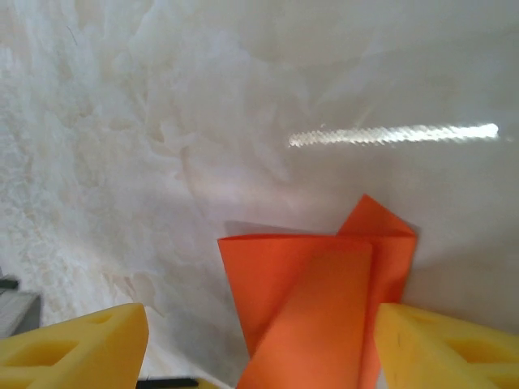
Give me the side offset to the folded paper located at (312, 292), measured from the fingertips.
Answer: 0.016 meters right.
Up-down offset from the TCP line to the folded paper located at (312, 292), per the wrist camera?
Answer: 0.001 meters up.
how far ahead along the gripper direction is the folded paper located at (312, 292)
Answer: 0.010 meters.
